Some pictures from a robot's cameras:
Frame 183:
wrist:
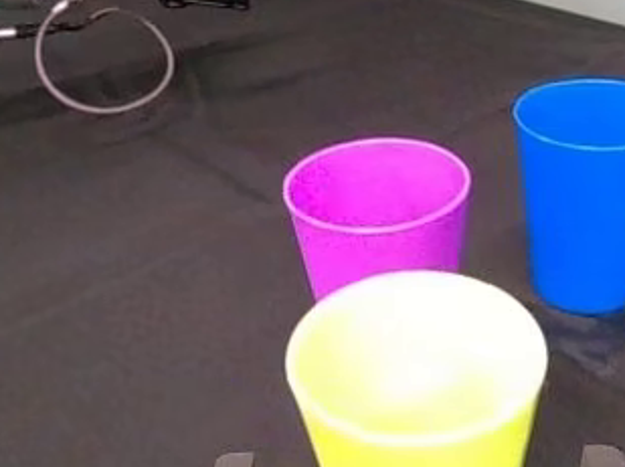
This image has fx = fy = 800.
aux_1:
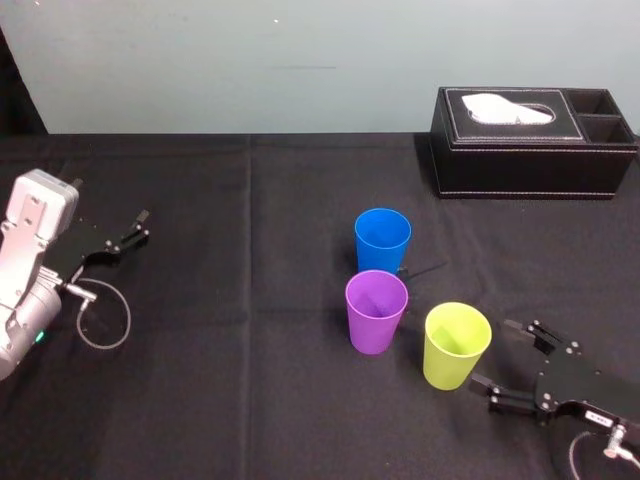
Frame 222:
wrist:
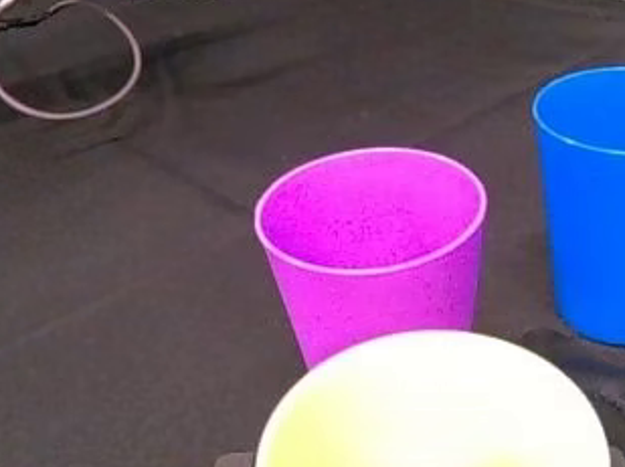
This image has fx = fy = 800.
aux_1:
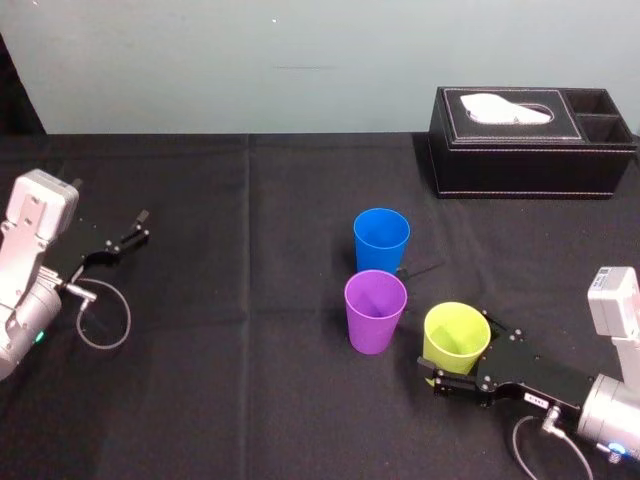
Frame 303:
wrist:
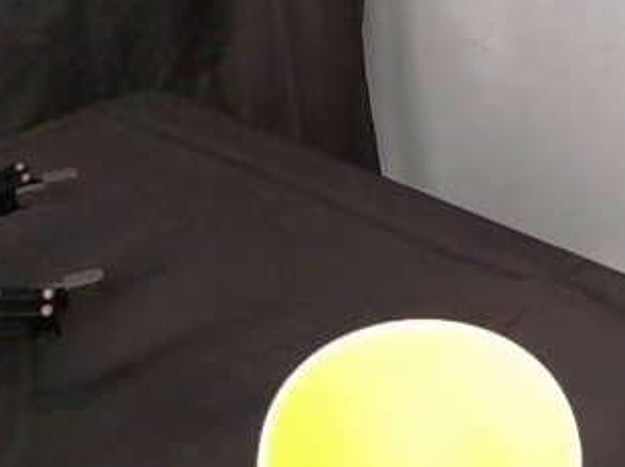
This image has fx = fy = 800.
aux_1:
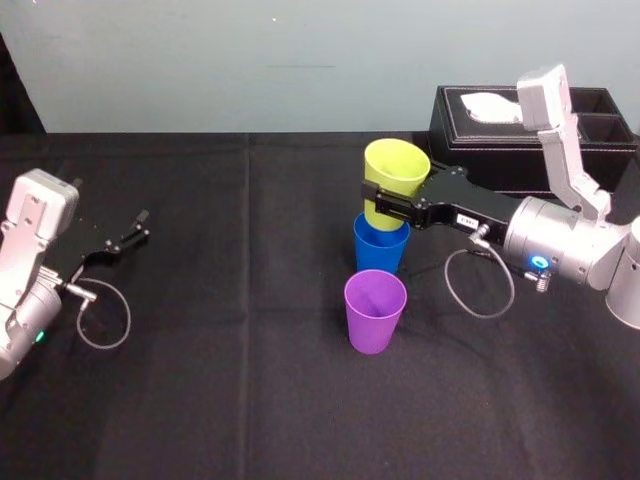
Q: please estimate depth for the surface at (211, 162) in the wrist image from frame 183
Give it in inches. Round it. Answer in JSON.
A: {"value_in": 19}
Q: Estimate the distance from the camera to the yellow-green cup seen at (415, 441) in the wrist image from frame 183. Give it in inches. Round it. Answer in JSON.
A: {"value_in": 7}
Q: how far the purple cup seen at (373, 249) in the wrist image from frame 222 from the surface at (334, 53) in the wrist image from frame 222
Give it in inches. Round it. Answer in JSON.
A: {"value_in": 12}
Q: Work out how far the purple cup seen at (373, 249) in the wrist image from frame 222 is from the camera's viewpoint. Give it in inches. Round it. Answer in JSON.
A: {"value_in": 10}
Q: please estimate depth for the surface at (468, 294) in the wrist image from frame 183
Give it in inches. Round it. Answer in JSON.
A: {"value_in": 8}
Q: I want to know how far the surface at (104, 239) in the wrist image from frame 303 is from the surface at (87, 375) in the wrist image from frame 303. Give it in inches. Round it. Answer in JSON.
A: {"value_in": 6}
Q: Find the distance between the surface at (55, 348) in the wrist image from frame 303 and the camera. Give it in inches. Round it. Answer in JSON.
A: {"value_in": 20}
